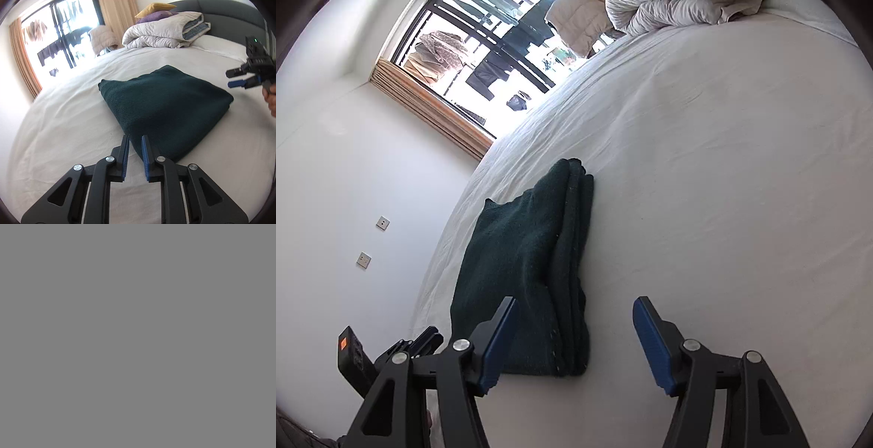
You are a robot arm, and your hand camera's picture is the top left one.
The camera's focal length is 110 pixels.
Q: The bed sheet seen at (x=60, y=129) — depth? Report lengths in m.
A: It's roughly 0.240 m from the lens.
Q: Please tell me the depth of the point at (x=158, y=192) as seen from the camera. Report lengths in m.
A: It's roughly 0.102 m from the lens.
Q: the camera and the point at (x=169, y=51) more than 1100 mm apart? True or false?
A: false
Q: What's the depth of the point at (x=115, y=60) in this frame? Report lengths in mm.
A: I'd estimate 715 mm.
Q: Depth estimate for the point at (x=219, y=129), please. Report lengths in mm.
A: Close to 143 mm.
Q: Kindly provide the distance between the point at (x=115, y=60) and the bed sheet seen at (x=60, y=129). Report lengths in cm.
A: 64.1 cm or so.
